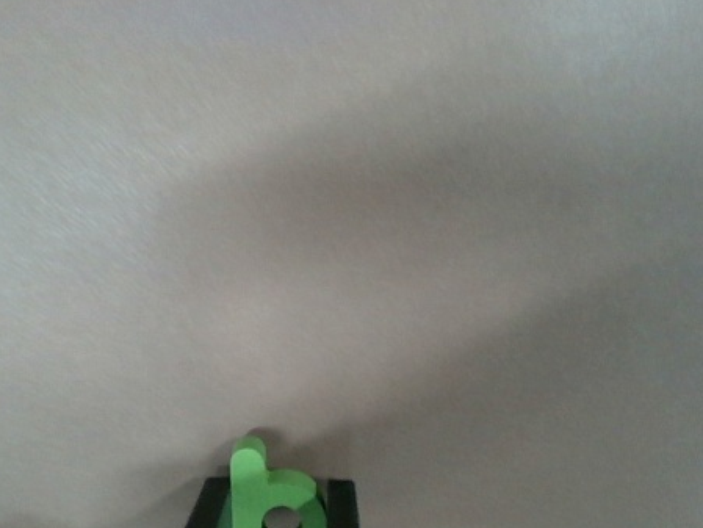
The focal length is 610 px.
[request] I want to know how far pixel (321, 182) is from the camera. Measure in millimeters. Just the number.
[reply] 150
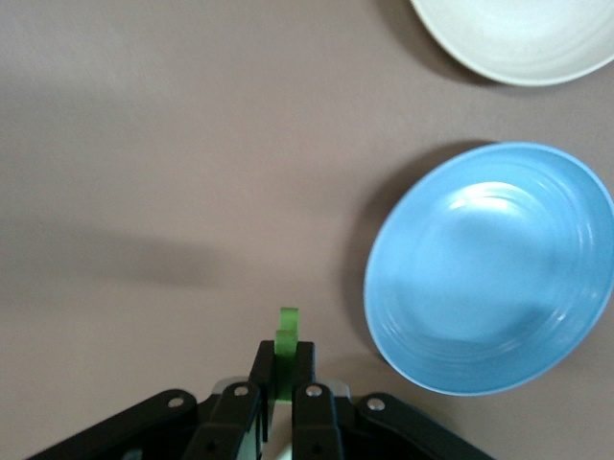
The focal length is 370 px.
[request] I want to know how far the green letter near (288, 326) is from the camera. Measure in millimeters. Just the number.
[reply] 159
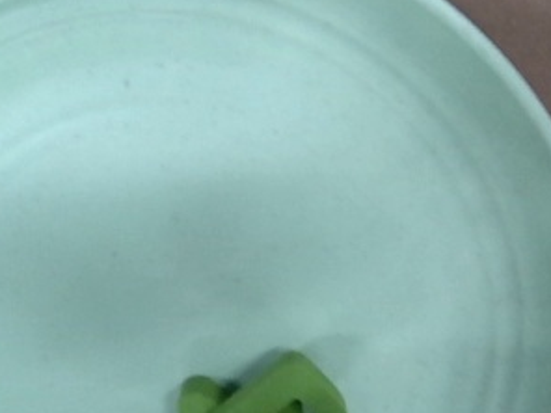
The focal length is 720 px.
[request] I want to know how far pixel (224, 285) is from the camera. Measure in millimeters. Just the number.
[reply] 169
